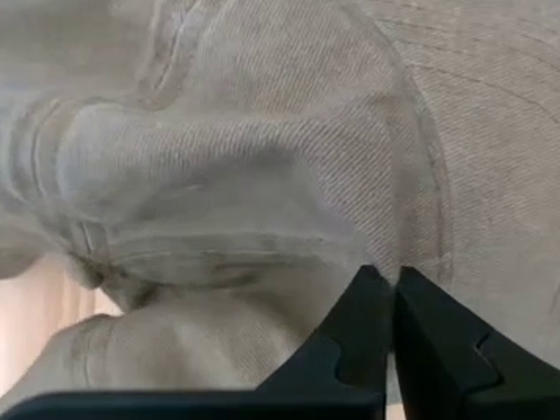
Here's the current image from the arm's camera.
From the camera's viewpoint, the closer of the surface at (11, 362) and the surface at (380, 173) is the surface at (380, 173).
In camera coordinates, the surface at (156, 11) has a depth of 13.0 centimetres.
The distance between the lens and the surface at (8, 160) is 13.6 centimetres.
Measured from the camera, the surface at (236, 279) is 13.2 centimetres away.
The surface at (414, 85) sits 11.4 centimetres from the camera.
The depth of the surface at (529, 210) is 11.6 centimetres.
